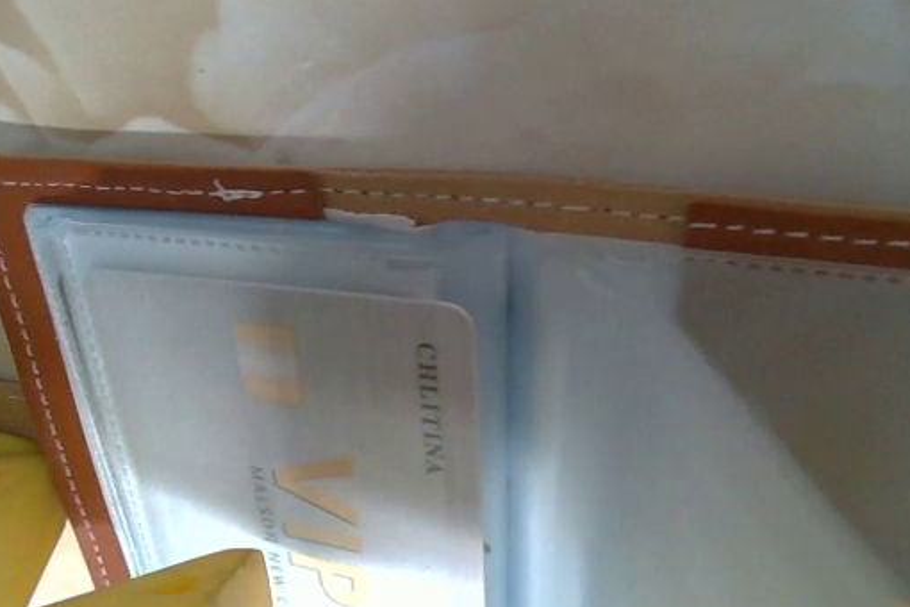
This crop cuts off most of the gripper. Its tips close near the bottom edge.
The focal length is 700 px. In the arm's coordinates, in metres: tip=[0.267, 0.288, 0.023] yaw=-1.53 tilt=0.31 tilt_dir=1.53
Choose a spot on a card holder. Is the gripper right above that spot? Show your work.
Card holder: at (673, 345)
Where the gripper would land: (472, 577)
Error right in the image ≈ 0.022 m
Error up in the image ≈ 0.034 m
Image right, in the arm's axes = (cos(yaw), sin(yaw)) = (cos(-1.53), sin(-1.53)) = (0.041, -0.999)
Image up, in the arm's axes = (-sin(yaw), cos(yaw)) = (0.999, 0.041)
Move = error right × image right + error up × image up = 0.022 × (0.041, -0.999) + 0.034 × (0.999, 0.041) = (0.035, -0.021) m
Goal = tip + move = (0.267, 0.288) + (0.035, -0.021) = (0.302, 0.267) m
Length of the move = √(0.035² + (-0.021)²) = 0.041 m
Lined up (within 0.02 m)? 0.041 ≥ 0.02, so no
